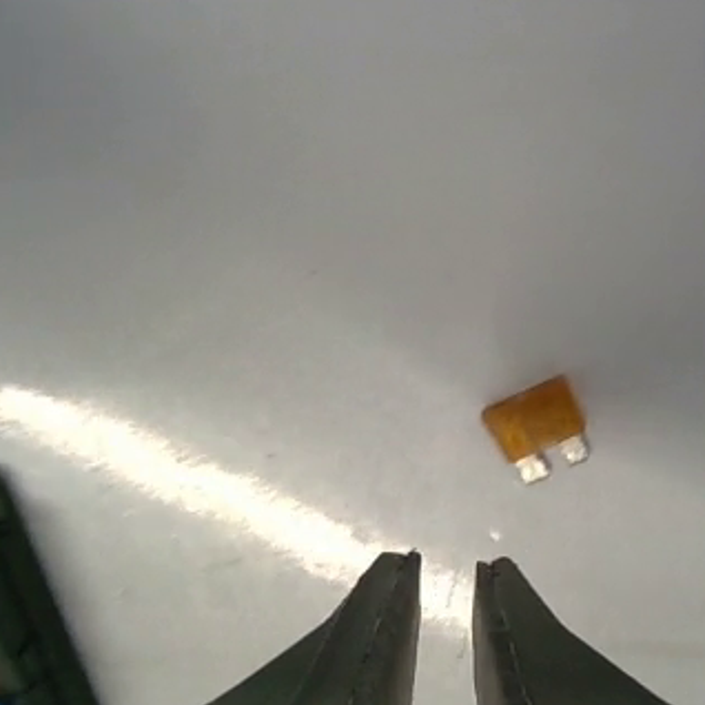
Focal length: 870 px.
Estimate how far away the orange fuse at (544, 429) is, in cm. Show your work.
True size ~ 1.7 cm
Endpoints: (502, 448), (582, 414)
Size in pixels = sqrt((582 - 502)**2 + (448 - 414)**2) = 87 px
Depth = focal length * true size / size in pixels = 870 * 1.7 / 87 = 17.0 cm
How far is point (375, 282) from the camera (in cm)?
17.0
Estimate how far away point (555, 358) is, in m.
0.17
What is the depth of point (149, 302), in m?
0.18
